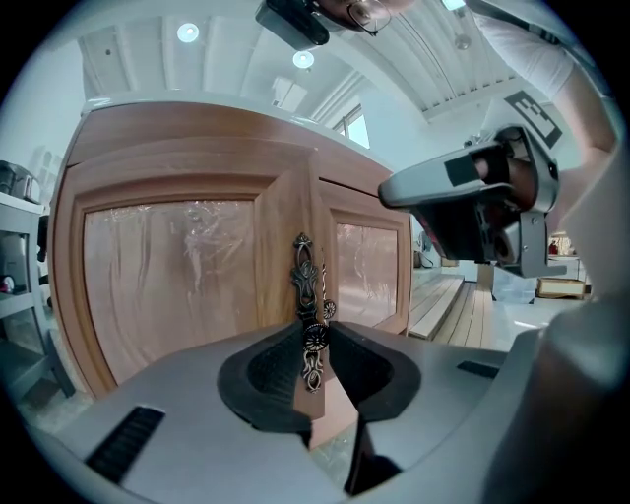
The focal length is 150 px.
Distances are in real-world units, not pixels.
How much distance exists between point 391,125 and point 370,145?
467 millimetres

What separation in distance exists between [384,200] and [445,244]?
7.6 cm

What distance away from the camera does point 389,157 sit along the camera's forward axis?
6.078 feet

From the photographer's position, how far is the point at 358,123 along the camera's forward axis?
2.564 m

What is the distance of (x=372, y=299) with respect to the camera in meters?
0.209

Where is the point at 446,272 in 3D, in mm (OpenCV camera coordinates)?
(1471, 193, 1308)

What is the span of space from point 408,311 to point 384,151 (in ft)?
8.325

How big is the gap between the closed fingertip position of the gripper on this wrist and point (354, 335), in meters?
0.029

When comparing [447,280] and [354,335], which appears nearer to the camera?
[354,335]

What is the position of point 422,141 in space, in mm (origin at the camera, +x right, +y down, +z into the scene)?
(1465, -1517, 1422)

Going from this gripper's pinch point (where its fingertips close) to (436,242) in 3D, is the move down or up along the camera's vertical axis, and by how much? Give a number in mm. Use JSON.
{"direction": "up", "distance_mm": 65}

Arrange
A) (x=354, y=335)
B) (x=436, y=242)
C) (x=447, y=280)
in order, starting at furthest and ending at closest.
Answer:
(x=447, y=280)
(x=436, y=242)
(x=354, y=335)

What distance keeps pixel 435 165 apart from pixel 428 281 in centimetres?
135.4

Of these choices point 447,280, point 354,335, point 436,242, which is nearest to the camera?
point 354,335

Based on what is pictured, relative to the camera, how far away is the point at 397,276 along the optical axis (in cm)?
24.5

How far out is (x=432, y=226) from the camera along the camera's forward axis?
0.371ft

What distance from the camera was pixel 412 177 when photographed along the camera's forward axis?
91 millimetres

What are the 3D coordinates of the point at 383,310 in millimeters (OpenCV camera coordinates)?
(116, 92, 223)

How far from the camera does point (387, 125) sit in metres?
1.749

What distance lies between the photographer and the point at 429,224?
11.4 cm

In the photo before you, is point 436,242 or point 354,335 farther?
point 436,242

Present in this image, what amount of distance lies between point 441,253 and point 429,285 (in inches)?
45.24

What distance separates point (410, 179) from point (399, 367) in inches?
4.72

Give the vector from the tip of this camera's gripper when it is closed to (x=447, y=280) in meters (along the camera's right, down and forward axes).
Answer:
(1.231, 0.180, 0.974)

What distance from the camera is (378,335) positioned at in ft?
0.279
